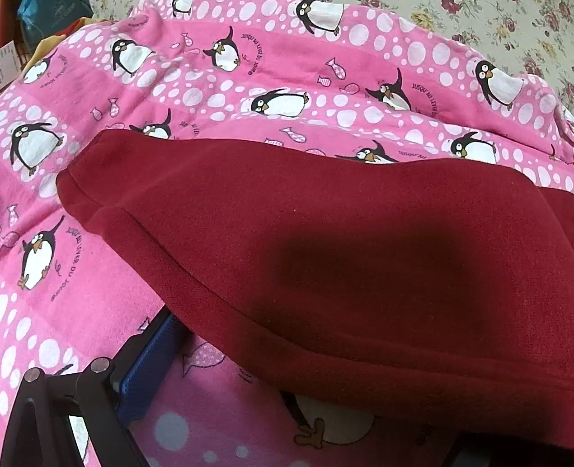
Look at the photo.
Q1. Compute the depth of pixel [171, 105] in camera coordinates. Measure in metres. Reply in plain English.
A1. 0.229 metres.

Q2. Is pixel [411, 141] nearer the camera than pixel [308, 300] is?
A2. No

Q3. the depth at pixel [77, 266], in metres? Reply in plain English.
A3. Somewhere near 0.125 metres.

Q4. Which one's nearer, pixel [235, 127] or pixel [328, 272]? Reply in plain English.
A4. That would be pixel [328, 272].

Q5. Along the viewing direction, how far away is pixel [400, 235], in metres? Reply in plain English.
A5. Depth: 0.107 metres.

Q6. how far apart pixel [411, 141] and pixel [308, 300]
Measure in metres. Reply in plain English.
A6. It comes to 0.178 metres.

